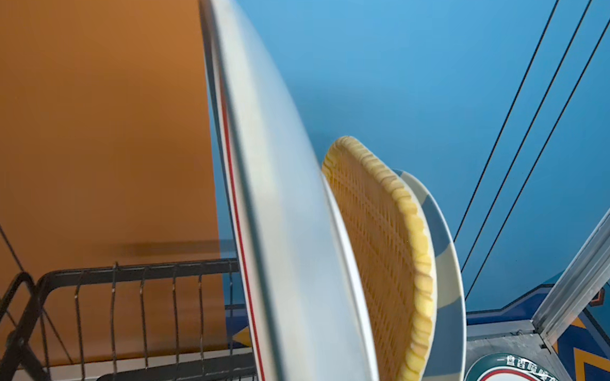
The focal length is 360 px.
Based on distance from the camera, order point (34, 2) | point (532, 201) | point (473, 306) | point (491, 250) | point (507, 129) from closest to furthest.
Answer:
point (34, 2), point (507, 129), point (532, 201), point (491, 250), point (473, 306)

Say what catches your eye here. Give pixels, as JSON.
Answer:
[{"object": "white plate", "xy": [291, 286]}]

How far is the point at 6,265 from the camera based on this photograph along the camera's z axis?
45.2cm

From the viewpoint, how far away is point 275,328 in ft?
0.233

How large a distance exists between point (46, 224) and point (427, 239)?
414 millimetres

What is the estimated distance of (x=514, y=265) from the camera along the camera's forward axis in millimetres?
547

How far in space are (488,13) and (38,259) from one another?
530mm

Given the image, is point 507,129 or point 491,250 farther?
point 491,250

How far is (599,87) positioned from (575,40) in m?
0.076

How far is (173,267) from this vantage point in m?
0.350

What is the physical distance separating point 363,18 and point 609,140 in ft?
1.214

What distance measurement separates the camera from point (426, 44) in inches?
13.27

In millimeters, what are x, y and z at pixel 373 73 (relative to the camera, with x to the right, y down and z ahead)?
(69, -107, 350)

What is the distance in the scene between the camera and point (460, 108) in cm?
37.7

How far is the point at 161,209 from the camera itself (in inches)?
16.75

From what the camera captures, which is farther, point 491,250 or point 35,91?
point 491,250

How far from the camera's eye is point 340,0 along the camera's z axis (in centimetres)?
31.3

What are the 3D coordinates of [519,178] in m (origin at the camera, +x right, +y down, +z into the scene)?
(0.289, -0.016, 0.440)
